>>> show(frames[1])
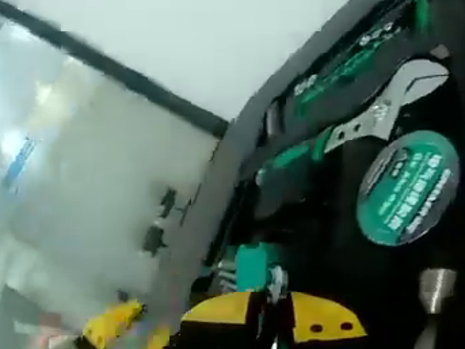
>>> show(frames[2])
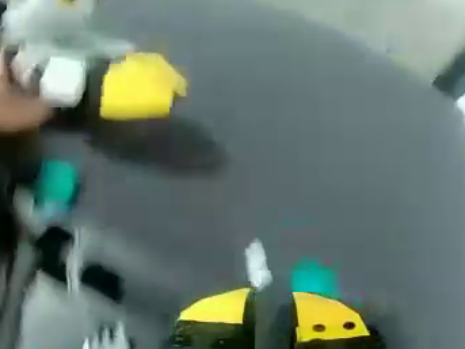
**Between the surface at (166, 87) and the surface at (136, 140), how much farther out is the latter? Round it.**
roughly 9cm

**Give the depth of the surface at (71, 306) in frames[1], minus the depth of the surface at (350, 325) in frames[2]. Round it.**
57cm

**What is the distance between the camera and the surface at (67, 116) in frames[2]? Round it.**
roughly 26cm

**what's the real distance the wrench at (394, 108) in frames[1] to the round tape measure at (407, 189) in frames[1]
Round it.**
roughly 5cm

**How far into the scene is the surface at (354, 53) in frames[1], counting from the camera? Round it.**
roughly 21cm

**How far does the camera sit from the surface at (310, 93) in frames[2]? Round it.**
roughly 35cm

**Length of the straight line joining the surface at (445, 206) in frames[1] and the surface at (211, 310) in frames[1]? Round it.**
roughly 9cm

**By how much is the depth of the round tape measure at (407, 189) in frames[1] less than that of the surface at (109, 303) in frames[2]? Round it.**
6cm

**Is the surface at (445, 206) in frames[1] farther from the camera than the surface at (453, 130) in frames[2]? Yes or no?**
no

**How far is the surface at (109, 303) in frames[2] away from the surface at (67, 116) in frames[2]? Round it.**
roughly 20cm

